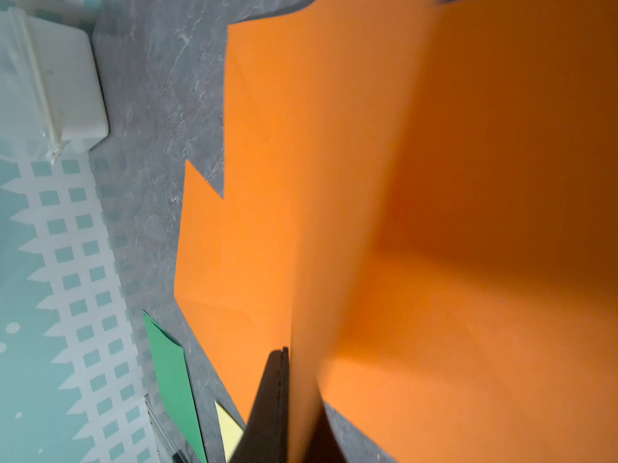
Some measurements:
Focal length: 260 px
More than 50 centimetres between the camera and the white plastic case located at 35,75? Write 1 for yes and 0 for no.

0

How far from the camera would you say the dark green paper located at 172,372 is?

Around 41.5 centimetres

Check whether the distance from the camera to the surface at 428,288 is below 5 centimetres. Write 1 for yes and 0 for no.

0

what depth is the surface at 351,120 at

Around 11.7 centimetres

